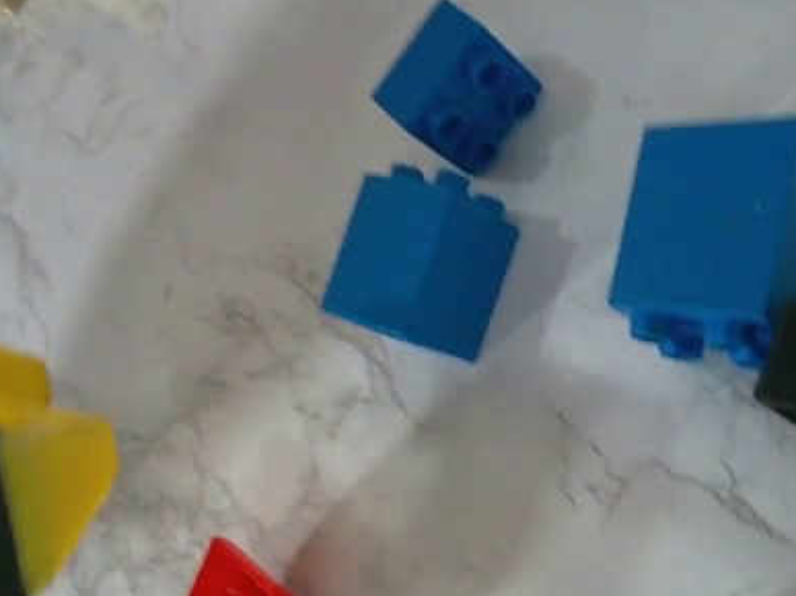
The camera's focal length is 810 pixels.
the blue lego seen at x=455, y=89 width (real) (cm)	3.4
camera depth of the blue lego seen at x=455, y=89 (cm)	20.3
